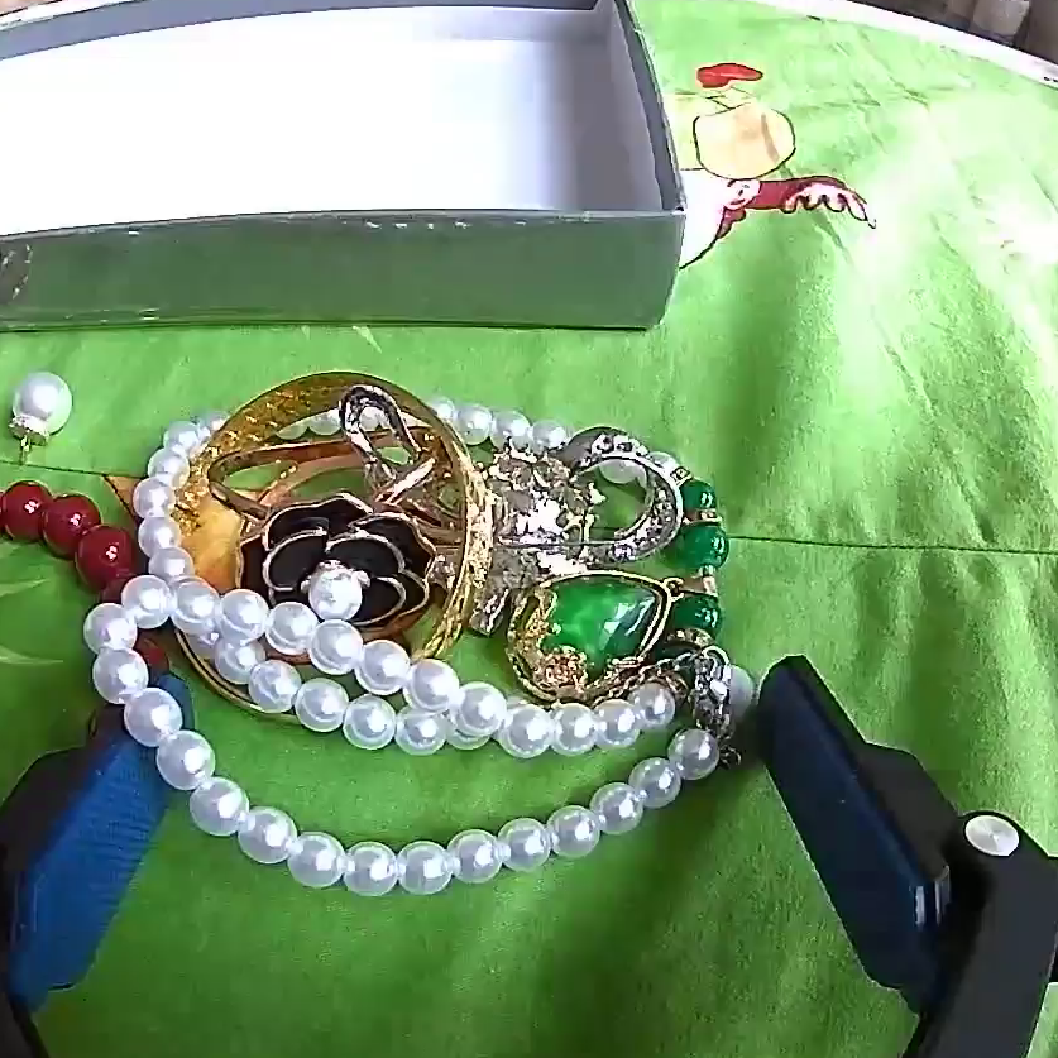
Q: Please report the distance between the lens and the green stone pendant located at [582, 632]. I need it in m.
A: 0.119 metres
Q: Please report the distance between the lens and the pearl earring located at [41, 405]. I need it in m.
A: 0.147 metres
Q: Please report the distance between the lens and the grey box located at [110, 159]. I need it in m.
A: 0.222 metres
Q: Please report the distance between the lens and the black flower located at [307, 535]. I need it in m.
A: 0.114 metres
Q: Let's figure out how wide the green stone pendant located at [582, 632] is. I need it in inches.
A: 1.0 inches
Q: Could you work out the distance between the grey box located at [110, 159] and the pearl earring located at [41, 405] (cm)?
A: 12.0 centimetres
